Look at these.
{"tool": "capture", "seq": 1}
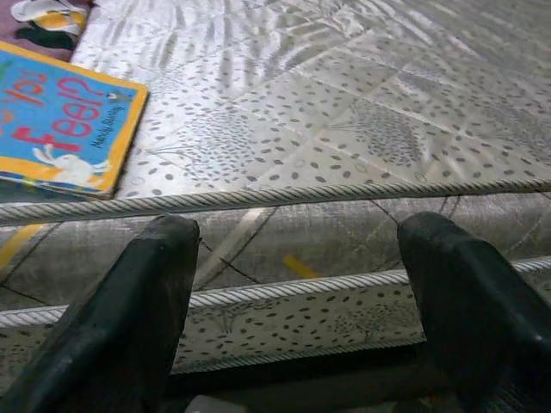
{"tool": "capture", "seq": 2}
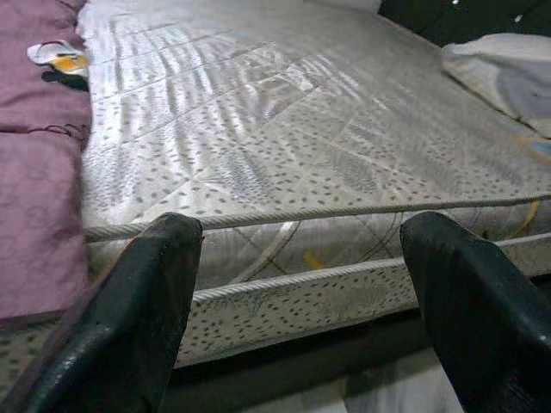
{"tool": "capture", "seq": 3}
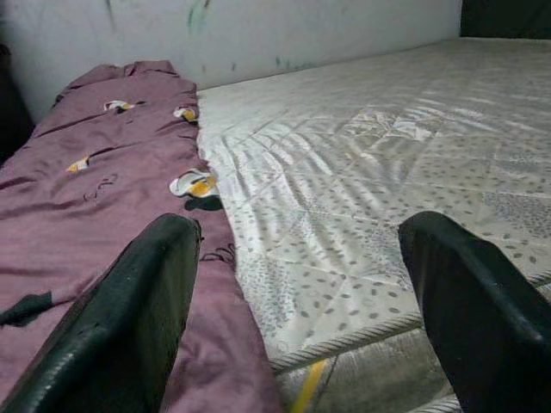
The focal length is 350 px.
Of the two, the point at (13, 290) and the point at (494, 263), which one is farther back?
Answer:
point at (13, 290)
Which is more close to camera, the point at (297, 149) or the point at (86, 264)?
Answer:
point at (86, 264)
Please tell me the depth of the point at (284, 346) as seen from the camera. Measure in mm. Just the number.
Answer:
281
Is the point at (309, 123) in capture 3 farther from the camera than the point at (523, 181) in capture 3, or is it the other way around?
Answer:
point at (309, 123) in capture 3
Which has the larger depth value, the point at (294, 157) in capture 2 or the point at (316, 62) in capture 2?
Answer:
point at (316, 62) in capture 2
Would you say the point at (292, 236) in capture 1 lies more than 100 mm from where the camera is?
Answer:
yes
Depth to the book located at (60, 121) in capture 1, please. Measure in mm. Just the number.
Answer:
284
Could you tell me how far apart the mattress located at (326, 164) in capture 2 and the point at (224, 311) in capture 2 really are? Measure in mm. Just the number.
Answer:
229
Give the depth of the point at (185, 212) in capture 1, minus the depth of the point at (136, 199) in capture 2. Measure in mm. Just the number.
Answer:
-94
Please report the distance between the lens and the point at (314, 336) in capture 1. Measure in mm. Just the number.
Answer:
332
